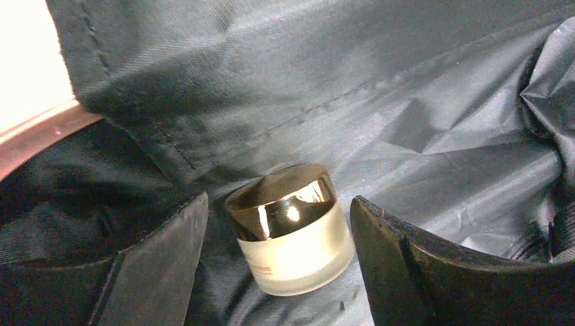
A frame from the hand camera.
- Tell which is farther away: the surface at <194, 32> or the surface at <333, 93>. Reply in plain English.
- the surface at <333, 93>
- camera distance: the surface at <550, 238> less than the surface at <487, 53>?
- no
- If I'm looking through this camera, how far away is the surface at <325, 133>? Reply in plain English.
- Depth: 164 mm.
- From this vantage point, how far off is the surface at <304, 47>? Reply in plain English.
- That's 88 mm.
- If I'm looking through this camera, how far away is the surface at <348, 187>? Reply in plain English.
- Depth: 181 mm.
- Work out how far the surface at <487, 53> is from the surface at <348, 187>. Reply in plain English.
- Best guess: 112 mm.
